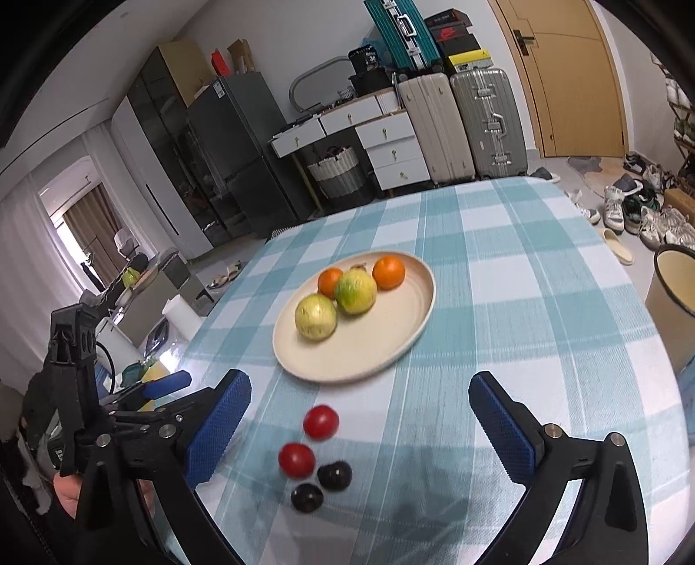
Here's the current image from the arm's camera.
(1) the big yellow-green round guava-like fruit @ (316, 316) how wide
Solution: A gripper closing on the big yellow-green round guava-like fruit @ (316, 316) needs an opening of about 0.045 meters.
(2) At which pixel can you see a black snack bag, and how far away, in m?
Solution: No black snack bag in view, so I can't say.
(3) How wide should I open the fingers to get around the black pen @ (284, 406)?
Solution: I can't see the black pen here.
